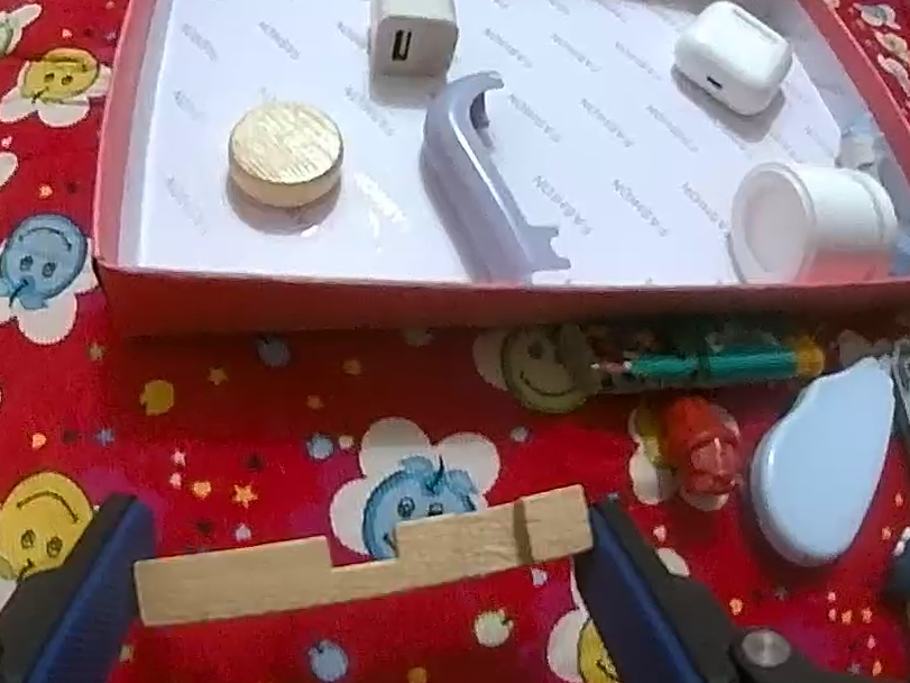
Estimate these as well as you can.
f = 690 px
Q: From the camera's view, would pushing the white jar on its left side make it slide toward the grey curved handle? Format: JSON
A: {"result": "no"}
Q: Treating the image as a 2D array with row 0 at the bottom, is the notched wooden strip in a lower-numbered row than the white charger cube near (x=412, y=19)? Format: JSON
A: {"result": "yes"}
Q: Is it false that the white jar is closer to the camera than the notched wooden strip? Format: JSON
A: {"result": "yes"}
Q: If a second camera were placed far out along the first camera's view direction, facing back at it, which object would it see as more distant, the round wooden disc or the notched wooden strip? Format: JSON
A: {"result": "the notched wooden strip"}
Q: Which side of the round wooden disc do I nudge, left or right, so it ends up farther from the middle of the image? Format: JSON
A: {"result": "right"}
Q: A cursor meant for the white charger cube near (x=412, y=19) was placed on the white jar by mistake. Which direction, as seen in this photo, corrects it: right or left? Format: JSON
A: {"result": "left"}
